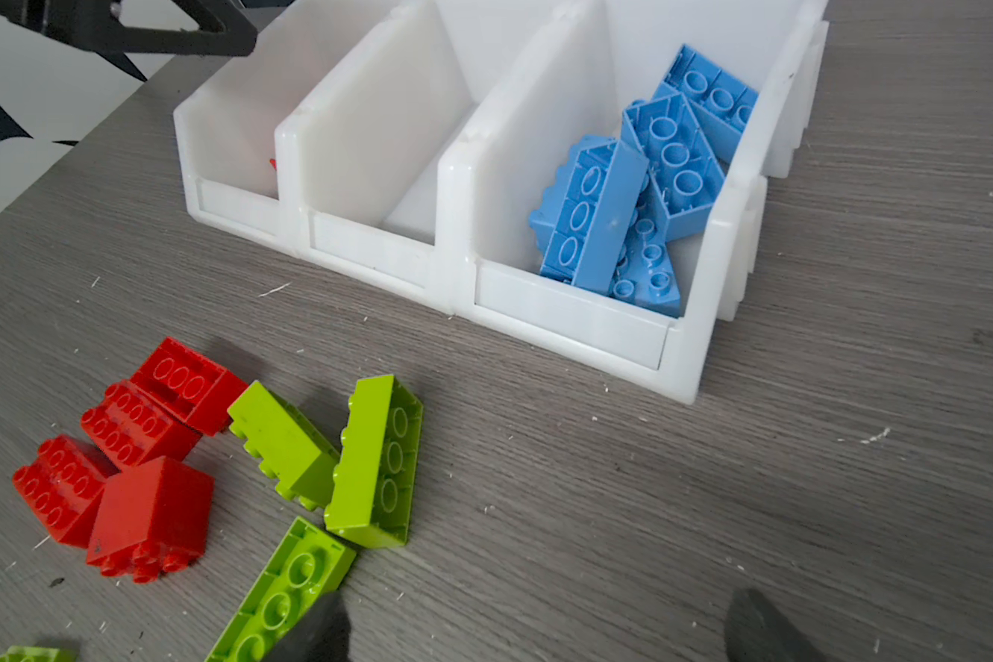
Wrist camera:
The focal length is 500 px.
[request] From the camera's view, does the green brick at 307,568 sit to the right or to the left of the blue lego at 659,126?
[reply] left
[request] Compared to the blue brick at 609,169, does the green brick at 307,568 lie to the left or the right in this wrist-camera image?
[reply] left
[request] is the blue brick at 609,169 down or up from the green brick at 307,568 in the photo? one word answer
[reply] up
[request] In image coordinates, must the green brick at 307,568 move up or down to reach the blue lego at 659,126?
[reply] up
[request] Would the fingertips end up short of the blue lego at 659,126 if the gripper moved forward exactly 30cm? Return a boolean.
[reply] False
